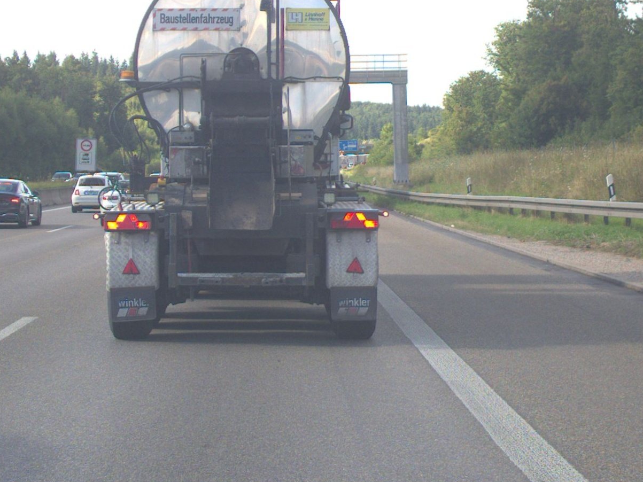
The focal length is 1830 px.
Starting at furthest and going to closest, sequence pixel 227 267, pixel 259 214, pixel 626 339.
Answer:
pixel 227 267
pixel 626 339
pixel 259 214

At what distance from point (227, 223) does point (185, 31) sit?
1.81m

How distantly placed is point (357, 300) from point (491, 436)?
17.7ft

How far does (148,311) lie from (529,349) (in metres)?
3.33

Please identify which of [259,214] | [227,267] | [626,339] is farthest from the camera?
[227,267]

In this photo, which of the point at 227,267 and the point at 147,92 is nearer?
the point at 147,92

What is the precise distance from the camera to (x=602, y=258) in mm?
32068

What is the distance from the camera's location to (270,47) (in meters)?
16.6

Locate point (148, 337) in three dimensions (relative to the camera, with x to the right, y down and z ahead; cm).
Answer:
(-154, 86, 1628)

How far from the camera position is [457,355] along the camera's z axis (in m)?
15.4

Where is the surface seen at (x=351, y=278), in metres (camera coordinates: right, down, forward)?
(0.26, 0.32, 15.99)

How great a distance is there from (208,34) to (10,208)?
34.1 meters

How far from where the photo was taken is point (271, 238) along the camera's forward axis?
1600cm

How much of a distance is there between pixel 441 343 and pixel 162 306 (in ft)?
8.37

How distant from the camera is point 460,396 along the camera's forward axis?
12.5 meters

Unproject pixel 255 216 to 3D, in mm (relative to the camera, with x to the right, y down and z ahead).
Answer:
(-579, -210, 15977)

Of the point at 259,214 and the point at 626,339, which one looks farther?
the point at 626,339

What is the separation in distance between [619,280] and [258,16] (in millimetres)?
11428

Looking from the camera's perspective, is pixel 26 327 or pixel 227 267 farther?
pixel 227 267

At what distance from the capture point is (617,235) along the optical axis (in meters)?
37.5

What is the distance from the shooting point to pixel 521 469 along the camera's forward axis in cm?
956

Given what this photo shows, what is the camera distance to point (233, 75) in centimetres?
1659

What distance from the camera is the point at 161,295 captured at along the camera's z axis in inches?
628
